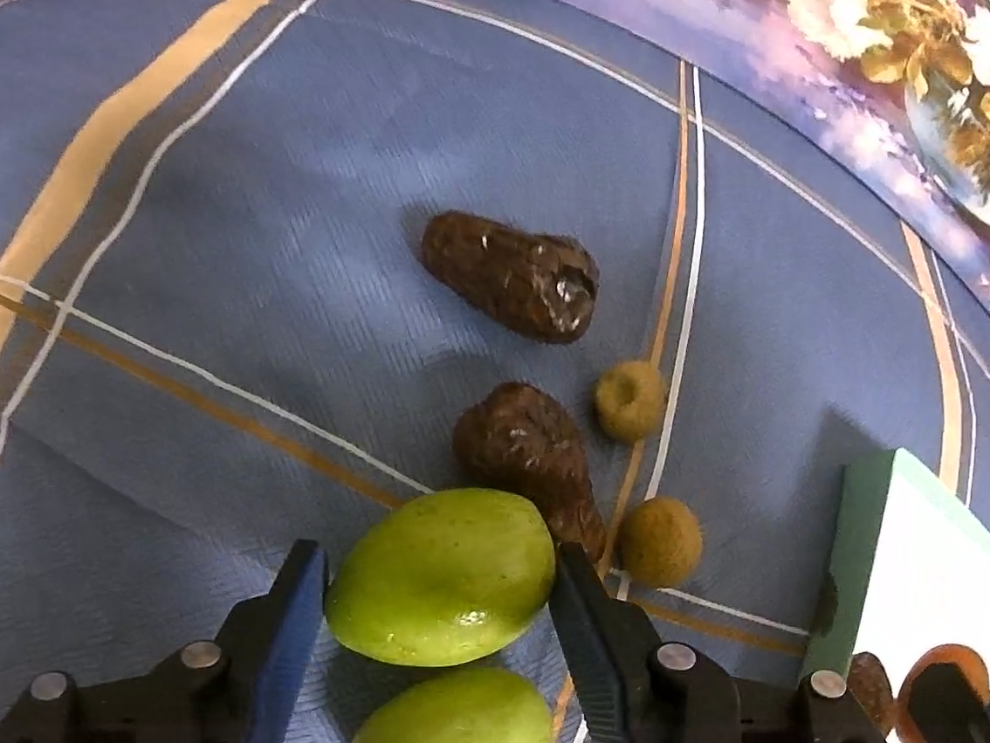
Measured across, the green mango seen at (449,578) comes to 0.048 m.
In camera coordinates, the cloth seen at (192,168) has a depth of 0.164 m.
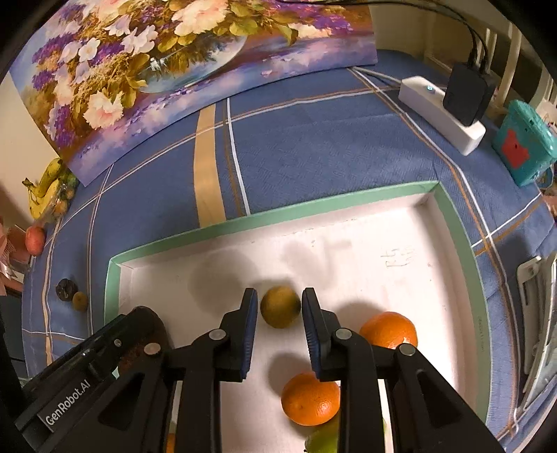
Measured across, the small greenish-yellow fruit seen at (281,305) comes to 0.024 m.
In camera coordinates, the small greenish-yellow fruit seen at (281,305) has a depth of 0.116 m.
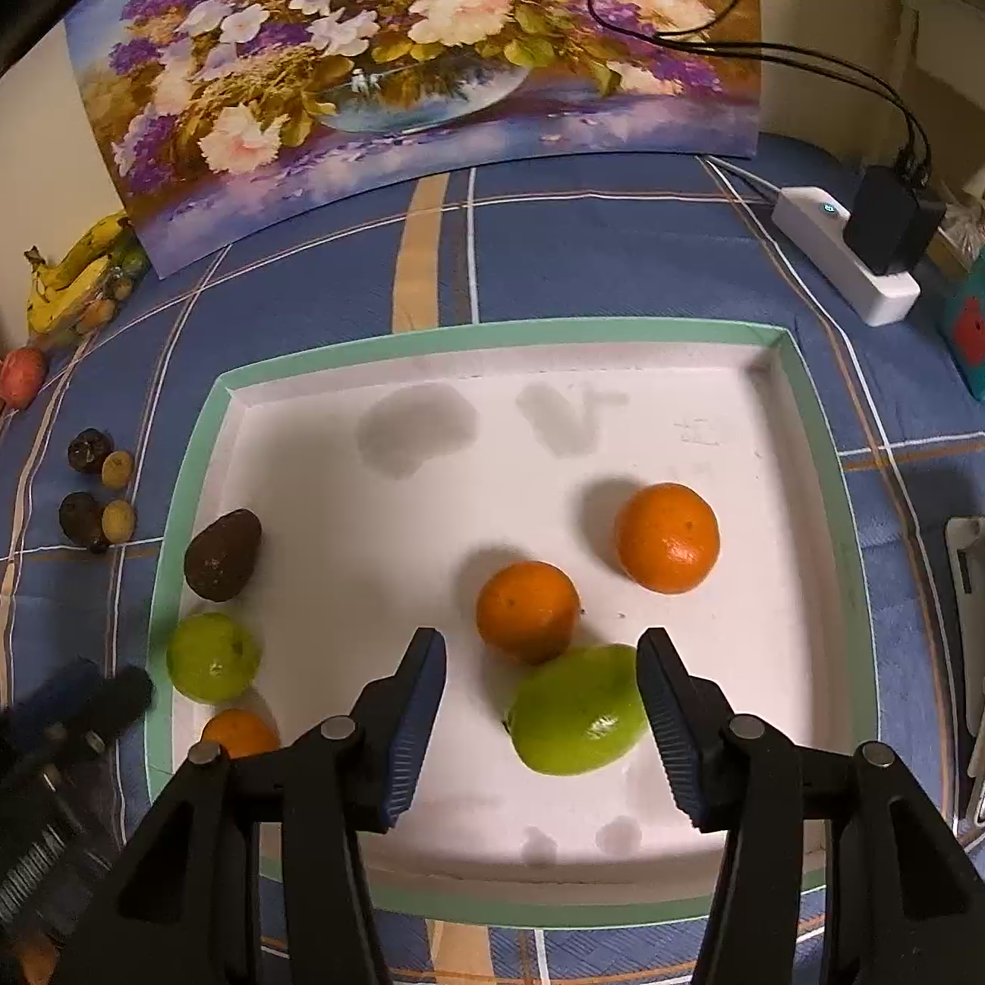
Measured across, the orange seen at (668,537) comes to 0.036 m.
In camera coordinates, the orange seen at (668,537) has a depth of 0.147 m.
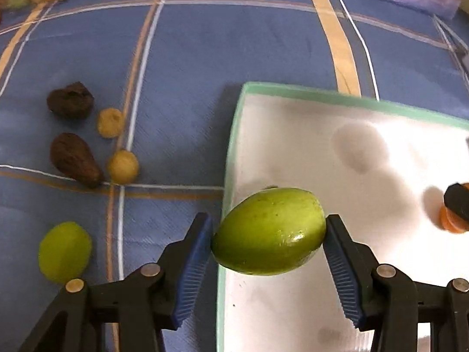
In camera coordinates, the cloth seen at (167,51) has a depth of 0.241 m.
